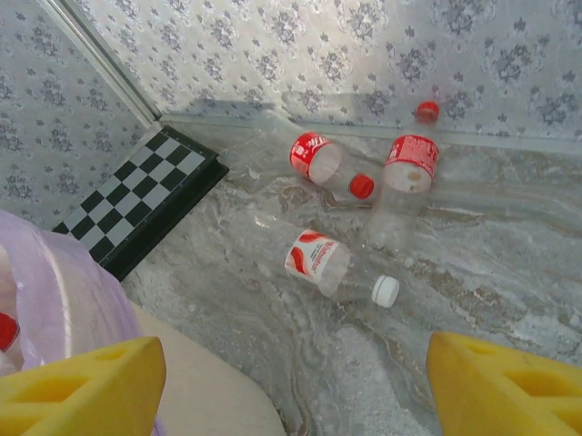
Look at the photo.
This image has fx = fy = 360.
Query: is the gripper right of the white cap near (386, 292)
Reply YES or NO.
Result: NO.
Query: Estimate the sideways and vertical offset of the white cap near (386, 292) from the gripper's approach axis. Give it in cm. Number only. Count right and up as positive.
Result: (9.7, -15.4)
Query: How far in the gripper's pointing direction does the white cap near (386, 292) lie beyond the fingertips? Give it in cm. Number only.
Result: 23.1
